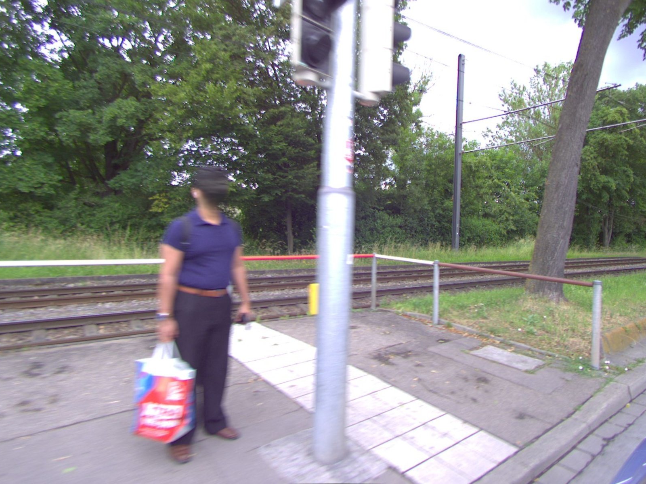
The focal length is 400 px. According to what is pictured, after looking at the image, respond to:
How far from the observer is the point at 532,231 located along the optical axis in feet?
96.9

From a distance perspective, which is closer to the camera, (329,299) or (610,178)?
(329,299)

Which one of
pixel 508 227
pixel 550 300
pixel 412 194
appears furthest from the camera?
pixel 508 227

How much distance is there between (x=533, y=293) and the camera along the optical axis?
253 inches

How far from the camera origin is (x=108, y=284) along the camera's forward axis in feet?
34.5

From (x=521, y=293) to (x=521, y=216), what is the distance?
24.3 m

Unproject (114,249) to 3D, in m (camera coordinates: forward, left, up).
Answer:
(14.19, 7.20, -0.23)

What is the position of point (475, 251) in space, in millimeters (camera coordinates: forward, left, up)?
(22406, -8667, -485)

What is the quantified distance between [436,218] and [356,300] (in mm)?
16516

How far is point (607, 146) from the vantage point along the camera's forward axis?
30762 mm

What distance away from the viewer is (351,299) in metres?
9.34

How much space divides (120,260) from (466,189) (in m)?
21.0

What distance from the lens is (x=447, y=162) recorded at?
80.3ft

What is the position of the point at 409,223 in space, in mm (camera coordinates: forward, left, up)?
(23334, -5112, 1069)

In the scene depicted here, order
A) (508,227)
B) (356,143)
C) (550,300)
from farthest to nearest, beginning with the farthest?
1. (508,227)
2. (550,300)
3. (356,143)

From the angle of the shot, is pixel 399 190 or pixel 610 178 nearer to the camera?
pixel 399 190

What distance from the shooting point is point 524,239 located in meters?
25.8

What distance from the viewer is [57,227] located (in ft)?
52.2

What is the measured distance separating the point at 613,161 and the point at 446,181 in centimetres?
1837

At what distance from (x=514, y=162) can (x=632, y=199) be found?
546 inches

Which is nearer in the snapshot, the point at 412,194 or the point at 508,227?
the point at 412,194

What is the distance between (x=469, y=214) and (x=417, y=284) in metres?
15.1

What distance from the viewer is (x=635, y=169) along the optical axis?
31107mm
